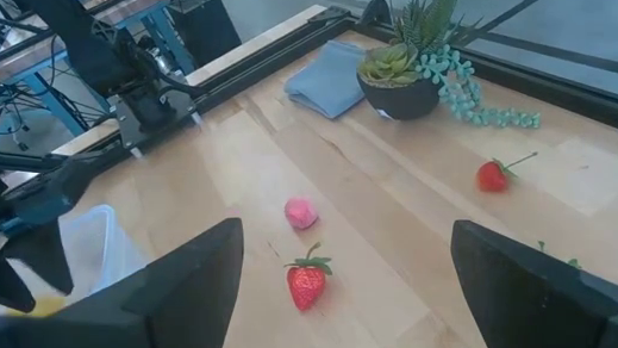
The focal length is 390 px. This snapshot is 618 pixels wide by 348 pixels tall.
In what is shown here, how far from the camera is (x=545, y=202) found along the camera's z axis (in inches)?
12.54

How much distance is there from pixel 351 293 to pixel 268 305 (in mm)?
76

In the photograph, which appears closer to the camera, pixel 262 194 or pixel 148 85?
pixel 262 194

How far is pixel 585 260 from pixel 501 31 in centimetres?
234.8

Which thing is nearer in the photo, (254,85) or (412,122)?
(412,122)

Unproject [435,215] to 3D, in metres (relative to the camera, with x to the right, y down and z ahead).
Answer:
(0.116, 0.038, 0.348)

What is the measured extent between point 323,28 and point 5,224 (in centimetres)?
57.1

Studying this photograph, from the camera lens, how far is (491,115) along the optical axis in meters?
0.409

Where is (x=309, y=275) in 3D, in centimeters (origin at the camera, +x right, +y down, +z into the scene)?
(0.0, 8.4, 31.7)

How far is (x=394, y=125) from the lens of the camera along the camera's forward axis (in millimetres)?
461

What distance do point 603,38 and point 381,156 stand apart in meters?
2.095

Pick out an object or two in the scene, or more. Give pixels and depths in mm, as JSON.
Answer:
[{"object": "strawberry", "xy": [307, 284], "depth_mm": 314}]

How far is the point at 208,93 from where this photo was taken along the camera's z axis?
2.202 ft

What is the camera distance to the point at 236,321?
1.111 ft

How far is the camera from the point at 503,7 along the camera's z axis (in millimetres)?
2383

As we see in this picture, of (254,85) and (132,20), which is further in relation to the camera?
(132,20)

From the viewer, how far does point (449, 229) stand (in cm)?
33.2

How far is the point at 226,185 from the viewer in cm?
49.0
